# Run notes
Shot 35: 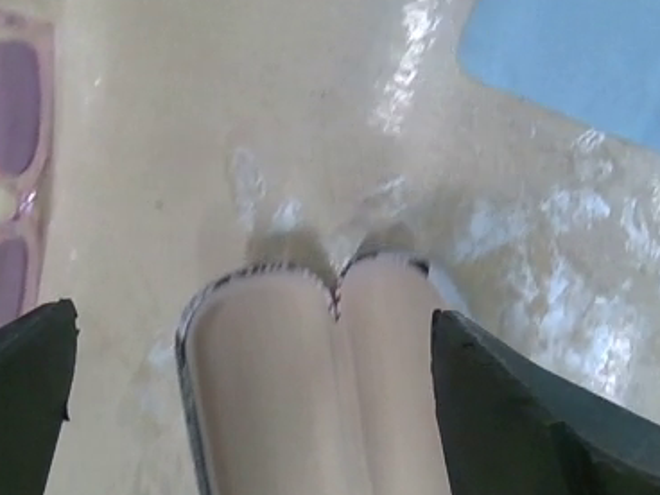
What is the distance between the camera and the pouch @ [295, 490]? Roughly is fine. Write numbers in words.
two hundred seventy-four millimetres
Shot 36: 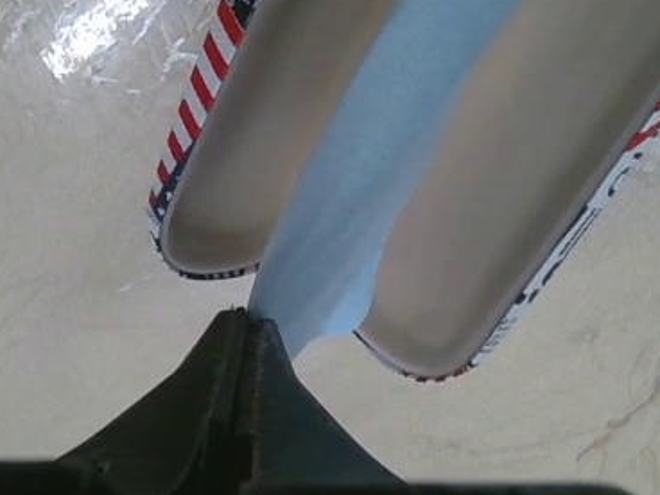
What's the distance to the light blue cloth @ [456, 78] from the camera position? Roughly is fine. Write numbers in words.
one hundred forty-five millimetres
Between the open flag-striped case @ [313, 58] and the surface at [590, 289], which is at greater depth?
the surface at [590, 289]
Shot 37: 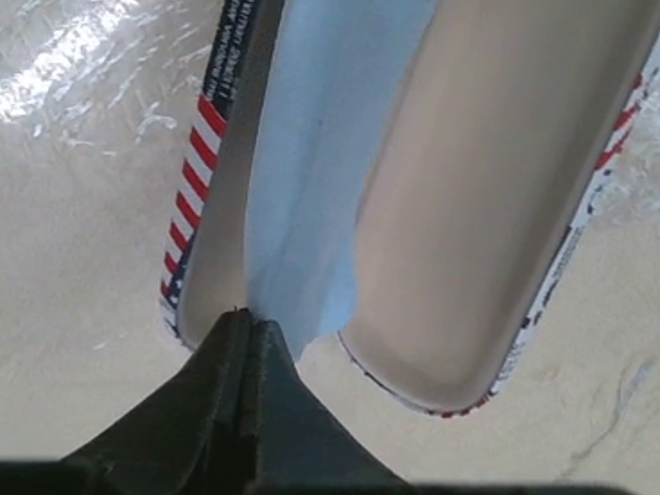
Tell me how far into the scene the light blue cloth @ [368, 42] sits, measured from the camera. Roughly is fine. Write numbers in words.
one hundred forty-two millimetres
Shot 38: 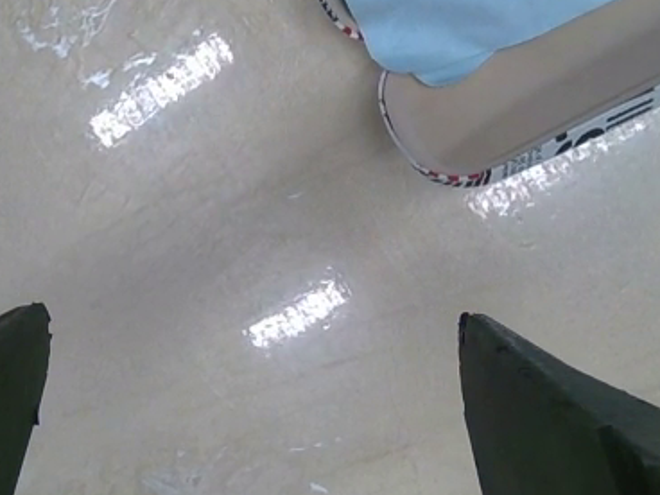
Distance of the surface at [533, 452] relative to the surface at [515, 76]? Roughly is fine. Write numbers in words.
one hundred fifty-five millimetres
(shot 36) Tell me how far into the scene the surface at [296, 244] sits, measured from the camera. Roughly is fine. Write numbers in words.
one hundred forty-nine millimetres
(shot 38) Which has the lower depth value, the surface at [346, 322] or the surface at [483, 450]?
the surface at [483, 450]
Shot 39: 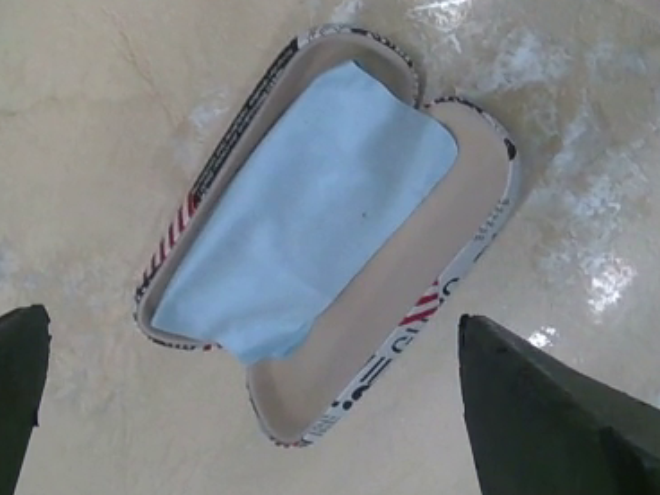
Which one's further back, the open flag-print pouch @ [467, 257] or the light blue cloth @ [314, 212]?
the light blue cloth
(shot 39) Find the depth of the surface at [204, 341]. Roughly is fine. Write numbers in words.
three hundred seventeen millimetres
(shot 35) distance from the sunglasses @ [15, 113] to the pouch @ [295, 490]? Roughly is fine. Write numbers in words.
one hundred seventy-nine millimetres
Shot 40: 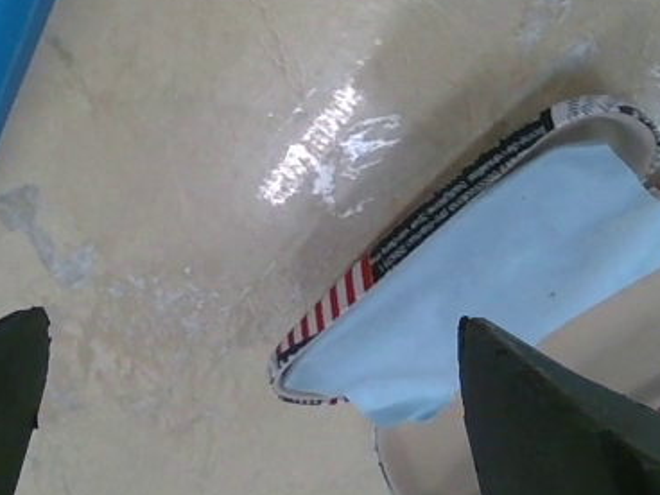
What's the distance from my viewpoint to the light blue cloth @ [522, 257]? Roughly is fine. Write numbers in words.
two hundred thirty-eight millimetres
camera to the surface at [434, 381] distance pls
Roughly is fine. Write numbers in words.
two hundred seventy-eight millimetres
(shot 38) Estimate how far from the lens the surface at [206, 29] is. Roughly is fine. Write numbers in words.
two hundred forty-five millimetres
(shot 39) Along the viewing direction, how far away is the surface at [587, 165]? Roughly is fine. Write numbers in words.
two hundred seventy millimetres
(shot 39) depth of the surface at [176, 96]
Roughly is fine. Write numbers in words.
three hundred nine millimetres
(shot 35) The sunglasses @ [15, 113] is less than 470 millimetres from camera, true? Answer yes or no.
yes
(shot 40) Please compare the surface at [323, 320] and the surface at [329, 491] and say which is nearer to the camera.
the surface at [323, 320]
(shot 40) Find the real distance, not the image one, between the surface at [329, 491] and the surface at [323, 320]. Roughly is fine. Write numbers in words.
one hundred thirty-two millimetres
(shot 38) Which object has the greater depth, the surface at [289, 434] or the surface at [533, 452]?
the surface at [289, 434]
